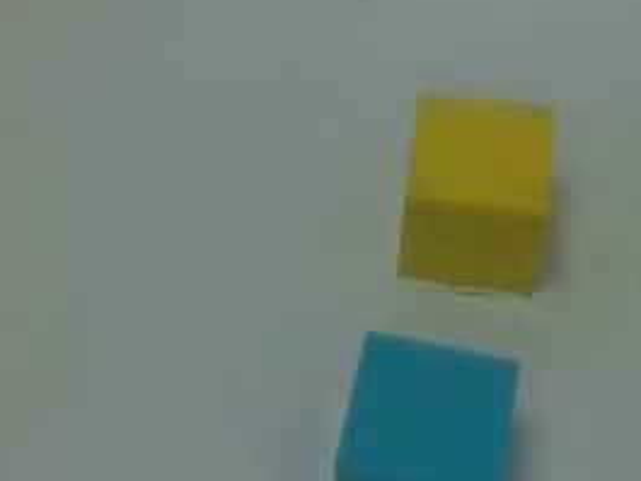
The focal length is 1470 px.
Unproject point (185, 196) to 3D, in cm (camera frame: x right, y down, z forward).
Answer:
(-4.2, -1.3, 45.4)

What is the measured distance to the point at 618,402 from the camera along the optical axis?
413mm

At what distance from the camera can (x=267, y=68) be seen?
490 millimetres

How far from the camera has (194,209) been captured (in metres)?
0.451

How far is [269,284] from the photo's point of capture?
434 mm

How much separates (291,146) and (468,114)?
65 mm

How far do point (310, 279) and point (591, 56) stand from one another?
13.6cm

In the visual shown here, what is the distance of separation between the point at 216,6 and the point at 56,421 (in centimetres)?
17.1

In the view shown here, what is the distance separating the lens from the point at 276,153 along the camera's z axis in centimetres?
46.7

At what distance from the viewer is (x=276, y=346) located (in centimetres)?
42.0

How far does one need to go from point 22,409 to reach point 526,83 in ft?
0.653

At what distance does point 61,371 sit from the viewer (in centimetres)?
41.2

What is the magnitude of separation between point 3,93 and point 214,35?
0.073m

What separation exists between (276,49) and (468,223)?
11.4 cm

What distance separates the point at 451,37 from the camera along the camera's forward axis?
1.649 feet

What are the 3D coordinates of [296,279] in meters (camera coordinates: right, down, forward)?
(-0.007, 0.011, 0.436)

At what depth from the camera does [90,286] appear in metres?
0.431

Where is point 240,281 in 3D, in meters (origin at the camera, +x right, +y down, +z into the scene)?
(-0.024, 0.012, 0.434)
